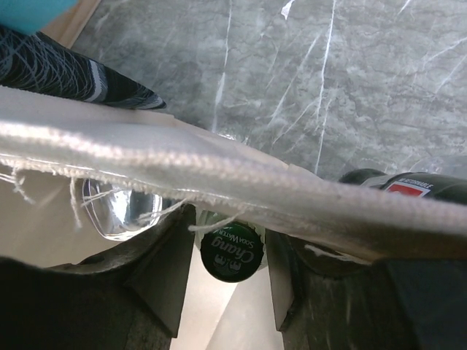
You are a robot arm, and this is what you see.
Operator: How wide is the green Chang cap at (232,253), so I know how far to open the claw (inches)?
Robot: About 1.1 inches.
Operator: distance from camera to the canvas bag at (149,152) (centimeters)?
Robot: About 7.3 centimeters.
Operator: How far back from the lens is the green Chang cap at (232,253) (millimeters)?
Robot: About 124 millimeters.
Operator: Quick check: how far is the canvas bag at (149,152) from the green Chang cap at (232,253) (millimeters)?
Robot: About 67 millimeters.
